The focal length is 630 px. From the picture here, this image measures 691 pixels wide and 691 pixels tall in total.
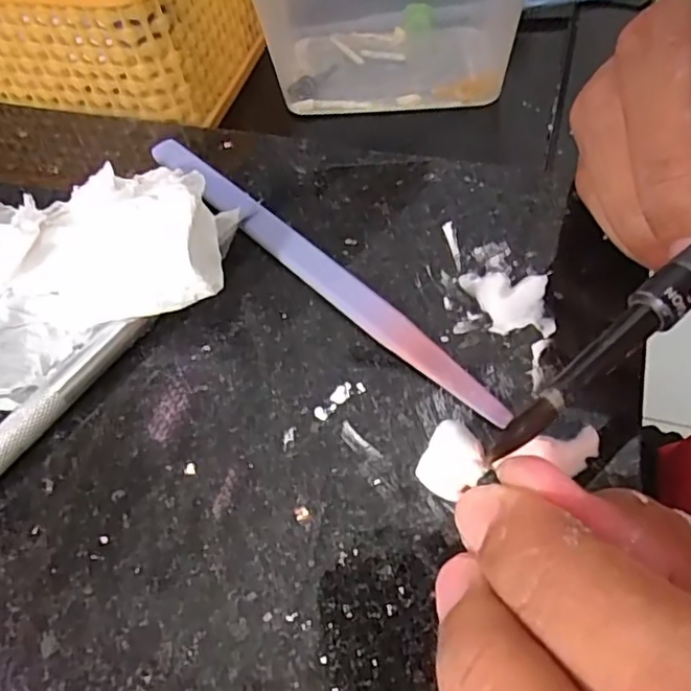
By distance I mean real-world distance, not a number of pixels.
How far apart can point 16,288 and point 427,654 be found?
13.6 centimetres

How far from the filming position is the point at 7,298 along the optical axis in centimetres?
17.0

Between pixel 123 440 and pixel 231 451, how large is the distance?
26mm

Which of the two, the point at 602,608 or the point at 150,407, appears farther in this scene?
the point at 150,407

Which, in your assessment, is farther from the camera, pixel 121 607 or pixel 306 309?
pixel 306 309

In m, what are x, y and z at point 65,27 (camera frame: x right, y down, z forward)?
(-0.089, -0.101, 0.203)

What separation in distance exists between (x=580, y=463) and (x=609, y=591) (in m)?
0.064

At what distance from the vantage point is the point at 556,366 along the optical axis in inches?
5.81

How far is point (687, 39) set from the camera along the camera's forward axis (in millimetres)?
116

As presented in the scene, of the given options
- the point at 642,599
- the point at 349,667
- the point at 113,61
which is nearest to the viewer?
the point at 642,599

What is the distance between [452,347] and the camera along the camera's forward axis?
15.4 centimetres

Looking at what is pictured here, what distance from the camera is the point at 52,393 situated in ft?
0.487

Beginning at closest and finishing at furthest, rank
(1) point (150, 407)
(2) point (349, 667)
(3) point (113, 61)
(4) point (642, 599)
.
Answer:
(4) point (642, 599), (2) point (349, 667), (1) point (150, 407), (3) point (113, 61)

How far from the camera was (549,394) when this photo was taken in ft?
0.342

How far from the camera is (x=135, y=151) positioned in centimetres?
21.0

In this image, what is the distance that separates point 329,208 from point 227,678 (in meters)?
0.124

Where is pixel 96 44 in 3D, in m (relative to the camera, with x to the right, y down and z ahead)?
(-0.081, -0.098, 0.206)

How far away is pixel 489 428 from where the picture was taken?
14.0 cm

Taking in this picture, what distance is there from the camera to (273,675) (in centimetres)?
11.7

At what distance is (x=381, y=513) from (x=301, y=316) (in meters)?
0.056

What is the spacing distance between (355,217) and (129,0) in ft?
0.314

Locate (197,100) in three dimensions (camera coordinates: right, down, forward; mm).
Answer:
(-54, -88, 229)
